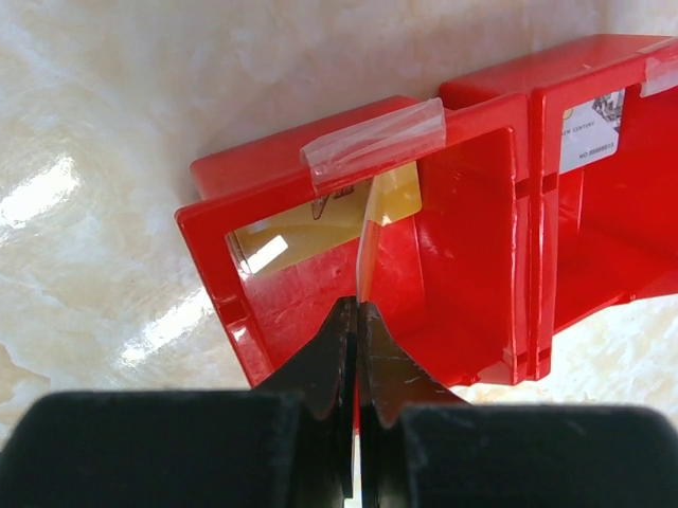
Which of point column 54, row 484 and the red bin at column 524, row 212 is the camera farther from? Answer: red bin at column 524, row 212
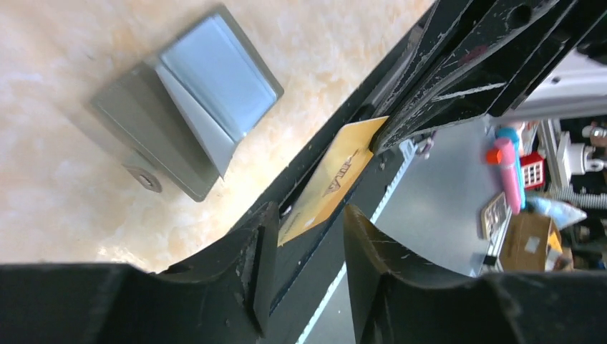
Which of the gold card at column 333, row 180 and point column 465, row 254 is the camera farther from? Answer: point column 465, row 254
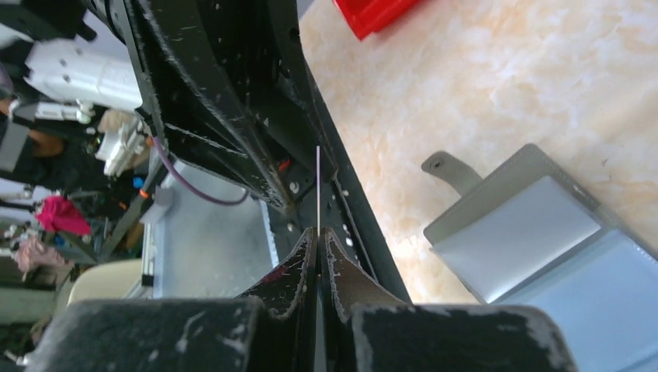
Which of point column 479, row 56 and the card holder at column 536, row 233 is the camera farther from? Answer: point column 479, row 56
